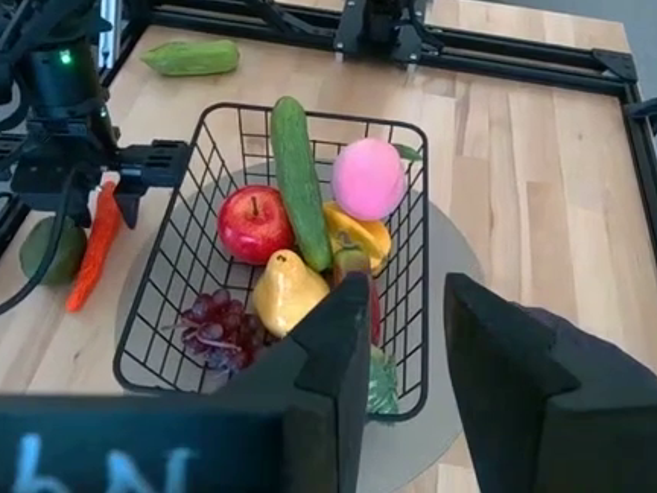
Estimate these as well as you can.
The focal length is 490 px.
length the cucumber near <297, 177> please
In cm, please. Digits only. 16.7
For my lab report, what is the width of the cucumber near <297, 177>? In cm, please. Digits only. 3.9
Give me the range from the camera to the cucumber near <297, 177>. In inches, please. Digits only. 18.2
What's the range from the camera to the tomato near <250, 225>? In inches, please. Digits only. 18.8
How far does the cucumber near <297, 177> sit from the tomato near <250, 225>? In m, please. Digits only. 0.068
